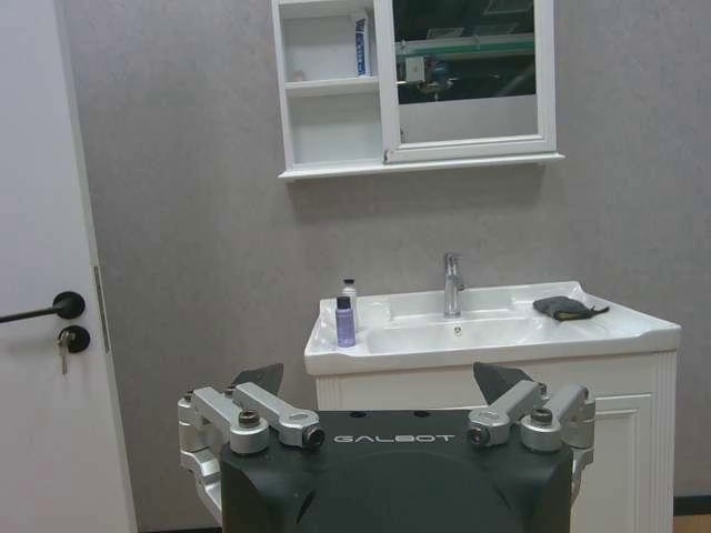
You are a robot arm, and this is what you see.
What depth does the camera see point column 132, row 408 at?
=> 133.7 centimeters
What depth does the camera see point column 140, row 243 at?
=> 127.2 centimeters
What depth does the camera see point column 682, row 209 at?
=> 126.5 centimeters
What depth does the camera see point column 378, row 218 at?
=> 127.2 centimeters
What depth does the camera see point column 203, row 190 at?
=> 125.6 centimeters
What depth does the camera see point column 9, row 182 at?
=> 73.6 centimeters
